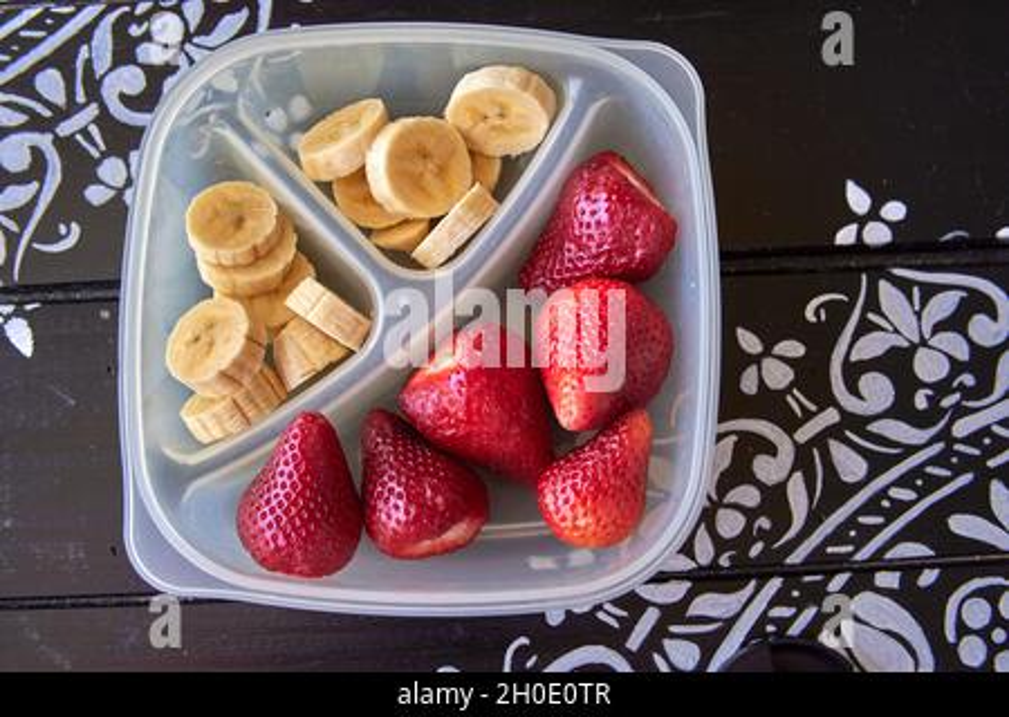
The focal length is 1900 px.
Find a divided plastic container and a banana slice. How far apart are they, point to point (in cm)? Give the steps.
Divided plastic container: pixel (258, 149), depth ≈ 52.2 cm
Banana slice: pixel (501, 110), depth ≈ 52.0 cm
Gap in the image plane ≈ 6.7 cm
Depth gap = 52.2 - 52.0 = 0.2 cm
Straight-line distance = sqrt(gap in the image plane^2 + depth gap^2) = sqrt(6.7^2 + 0.2^2) = 6.7 cm
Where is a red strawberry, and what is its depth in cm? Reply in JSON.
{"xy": [301, 505], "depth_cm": 49.3}
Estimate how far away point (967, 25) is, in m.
0.547
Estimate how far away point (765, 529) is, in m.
0.532
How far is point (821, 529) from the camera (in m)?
0.533
